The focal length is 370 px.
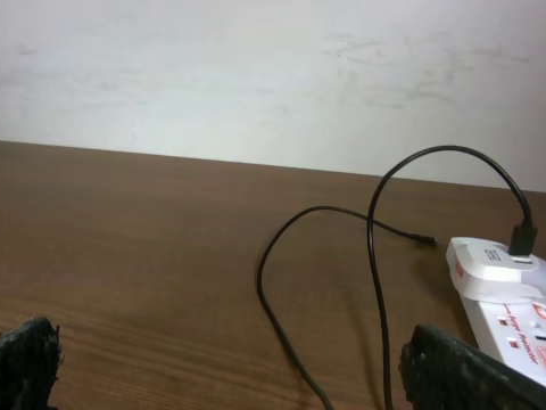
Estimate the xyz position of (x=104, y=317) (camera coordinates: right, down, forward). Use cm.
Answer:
(-15.3, 10.1, 31.9)

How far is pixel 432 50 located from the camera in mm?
523

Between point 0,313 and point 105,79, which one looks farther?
point 105,79

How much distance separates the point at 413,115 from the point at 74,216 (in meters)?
0.50

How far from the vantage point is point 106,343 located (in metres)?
0.29

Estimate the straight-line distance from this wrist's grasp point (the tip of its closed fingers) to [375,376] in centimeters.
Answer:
23.5

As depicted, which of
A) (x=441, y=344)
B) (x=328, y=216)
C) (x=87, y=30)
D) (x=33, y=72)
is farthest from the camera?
(x=33, y=72)

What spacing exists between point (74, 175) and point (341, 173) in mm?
436

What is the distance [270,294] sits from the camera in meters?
0.36

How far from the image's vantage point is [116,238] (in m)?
0.42

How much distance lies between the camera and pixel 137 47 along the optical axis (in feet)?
1.87

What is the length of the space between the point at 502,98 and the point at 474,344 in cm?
37.1

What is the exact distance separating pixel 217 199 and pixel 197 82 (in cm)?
20.5

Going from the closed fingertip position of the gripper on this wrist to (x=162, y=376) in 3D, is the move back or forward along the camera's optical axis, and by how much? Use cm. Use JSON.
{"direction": "forward", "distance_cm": 17.9}

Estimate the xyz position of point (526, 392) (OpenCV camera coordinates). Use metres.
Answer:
(0.041, 0.031, 0.065)

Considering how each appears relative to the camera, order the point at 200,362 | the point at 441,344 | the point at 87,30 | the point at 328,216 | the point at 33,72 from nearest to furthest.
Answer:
the point at 441,344, the point at 200,362, the point at 328,216, the point at 87,30, the point at 33,72

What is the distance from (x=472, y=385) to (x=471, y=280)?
11.25 inches

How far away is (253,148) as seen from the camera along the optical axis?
0.63 metres

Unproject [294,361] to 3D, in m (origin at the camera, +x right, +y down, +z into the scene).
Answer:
(0.016, 0.124, 0.295)

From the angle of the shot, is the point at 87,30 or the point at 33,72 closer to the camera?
the point at 87,30

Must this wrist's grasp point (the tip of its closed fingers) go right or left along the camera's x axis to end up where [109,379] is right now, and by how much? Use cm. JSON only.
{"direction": "left", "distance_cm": 11.3}

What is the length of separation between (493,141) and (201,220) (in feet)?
1.44

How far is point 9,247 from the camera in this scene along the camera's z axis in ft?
1.30

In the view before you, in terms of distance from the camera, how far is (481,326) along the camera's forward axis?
32.0 centimetres

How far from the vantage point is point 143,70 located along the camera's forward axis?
587mm

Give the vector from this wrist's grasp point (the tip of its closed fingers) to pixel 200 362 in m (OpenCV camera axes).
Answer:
(-0.047, 0.090, 0.192)

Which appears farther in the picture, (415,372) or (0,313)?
(0,313)
